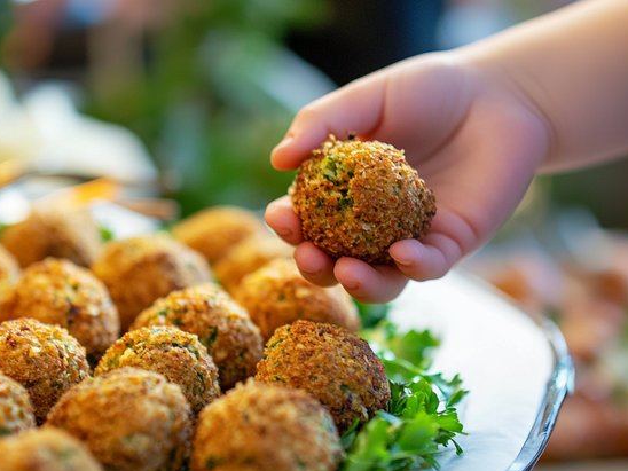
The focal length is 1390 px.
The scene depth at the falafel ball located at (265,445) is 381mm.
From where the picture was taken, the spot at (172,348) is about 439mm away.
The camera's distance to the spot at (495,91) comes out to 517mm.
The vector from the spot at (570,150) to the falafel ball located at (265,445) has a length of 226mm.
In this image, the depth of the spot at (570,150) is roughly 548mm.
